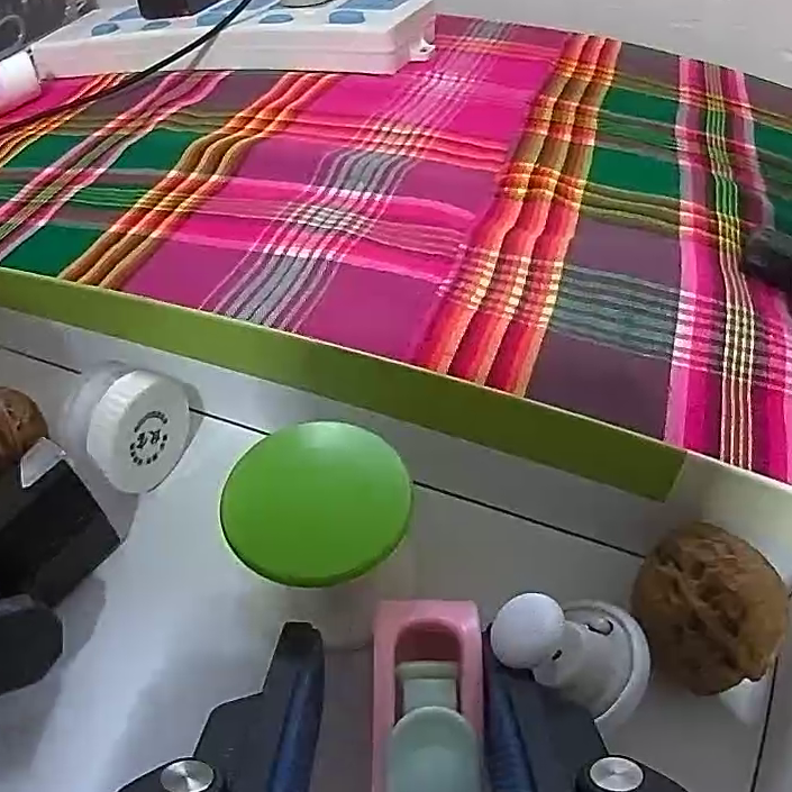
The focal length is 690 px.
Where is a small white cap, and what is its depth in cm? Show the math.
Position in the image: (137, 430)
Edge pixels: (110, 483), (163, 376)
Size in the image = sqrt((163 - 110)^2 + (483 - 376)^2) = 119 px
True size: about 2.6 cm
Depth = focal length * true size / size in the image = 690 * 2.6 / 119 = 15.1 cm
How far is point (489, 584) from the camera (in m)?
0.14
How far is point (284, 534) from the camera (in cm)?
11.3
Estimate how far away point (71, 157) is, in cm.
27.4
